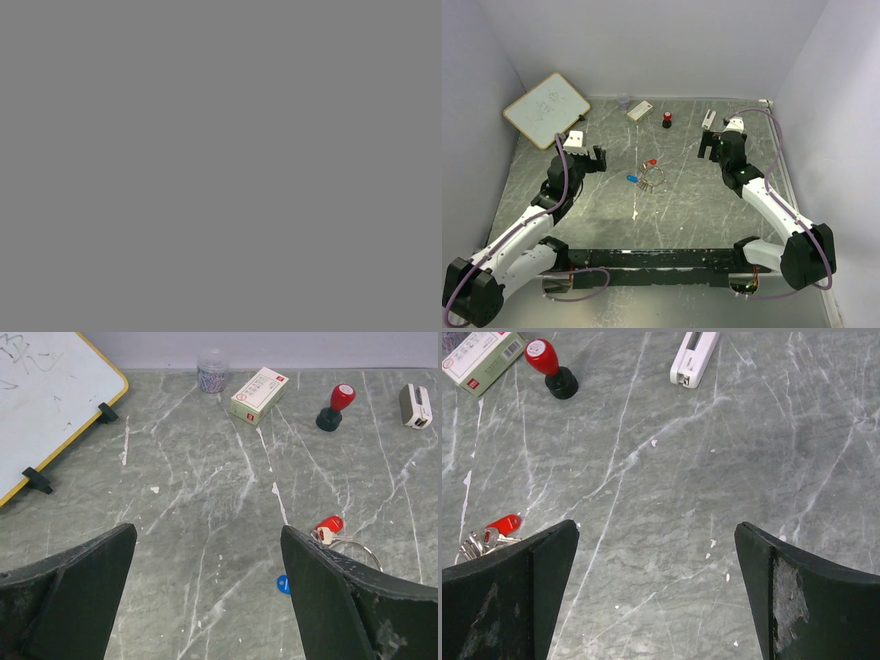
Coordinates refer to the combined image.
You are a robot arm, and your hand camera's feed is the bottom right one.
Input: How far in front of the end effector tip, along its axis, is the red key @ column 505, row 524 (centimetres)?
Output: 10.5 centimetres forward.
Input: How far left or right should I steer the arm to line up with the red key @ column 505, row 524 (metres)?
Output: 0.204 metres to the left, more or less.
